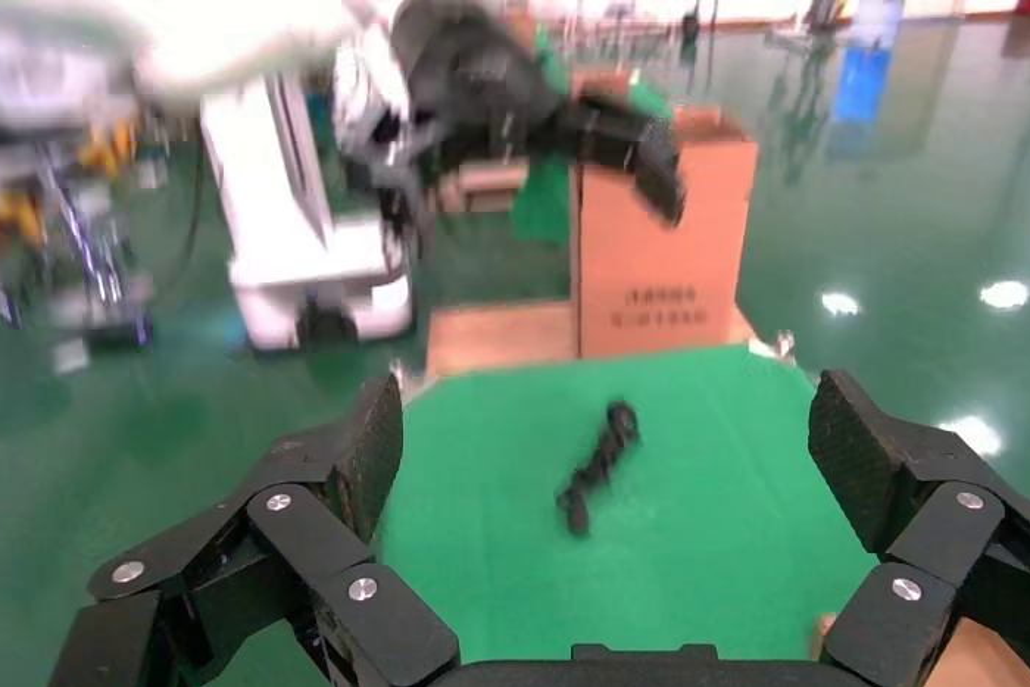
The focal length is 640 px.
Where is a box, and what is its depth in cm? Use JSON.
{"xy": [654, 271], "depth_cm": 160.6}
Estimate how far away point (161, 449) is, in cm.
196.6
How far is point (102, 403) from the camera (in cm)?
215.9
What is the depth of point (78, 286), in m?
2.79
